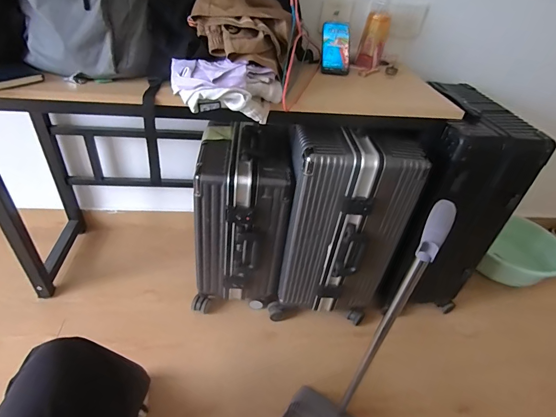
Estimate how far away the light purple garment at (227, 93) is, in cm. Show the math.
Opposite edges: (170, 78), (281, 97)
Real size ≈ 23.3 cm
Size in the image = √((281 - 170)² + (97 - 78)²) = 113 px
Focal length ≈ 340 px
Distance from the camera = focal length × real size / size in the image = 340 × 23.3 / 113 = 70.1 cm
